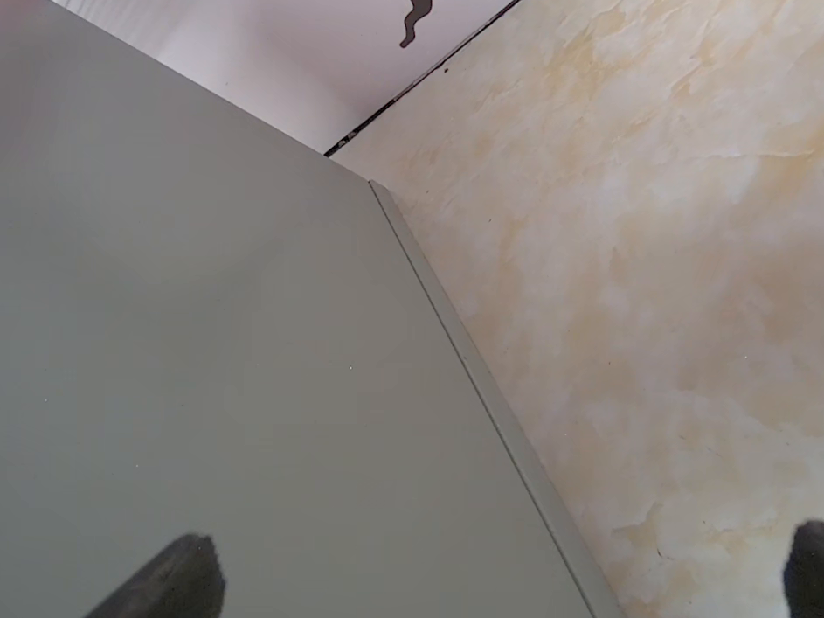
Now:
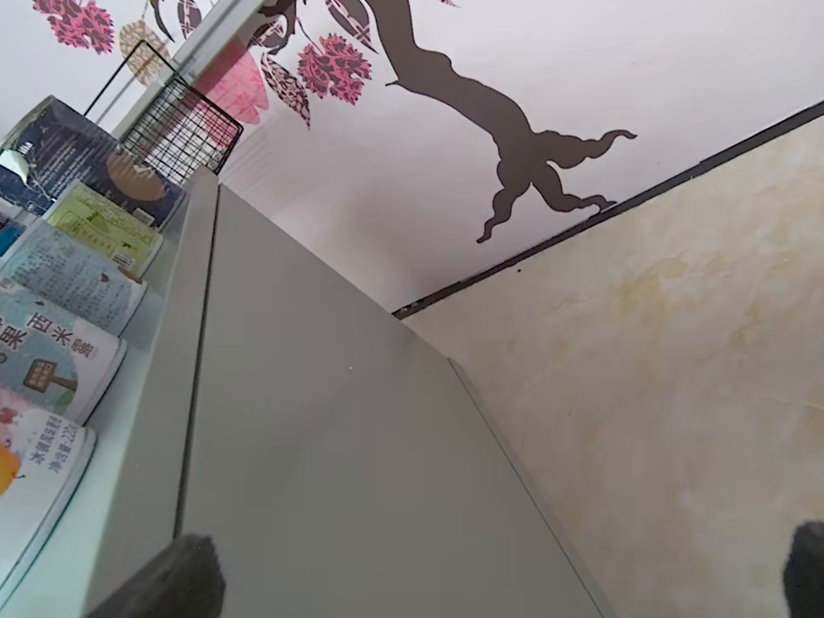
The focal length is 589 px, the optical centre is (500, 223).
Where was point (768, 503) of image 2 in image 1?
[708, 284]
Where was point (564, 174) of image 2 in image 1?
out of view
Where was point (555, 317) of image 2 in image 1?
[480, 114]
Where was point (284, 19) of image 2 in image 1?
out of view
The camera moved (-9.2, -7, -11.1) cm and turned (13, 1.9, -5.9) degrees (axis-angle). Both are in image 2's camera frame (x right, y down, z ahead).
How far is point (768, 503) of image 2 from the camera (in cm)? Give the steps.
Same point in image 1: (708, 284)
Lens distortion: small, but non-square pixels can throw off triangulation
Depth: about 38.7 cm
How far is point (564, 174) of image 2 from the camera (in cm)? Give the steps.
Same point in image 1: out of view, so can't triangulate
Depth: about 71.3 cm
